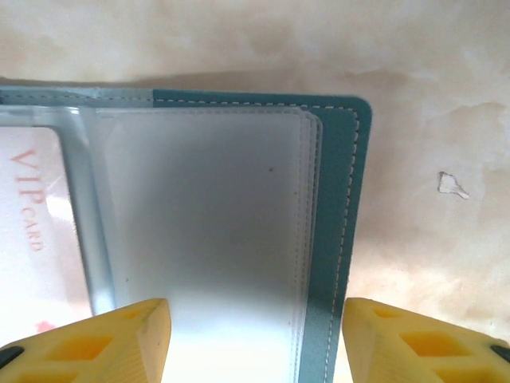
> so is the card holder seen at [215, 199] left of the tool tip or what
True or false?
True.
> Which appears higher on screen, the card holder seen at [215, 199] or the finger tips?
The card holder seen at [215, 199].
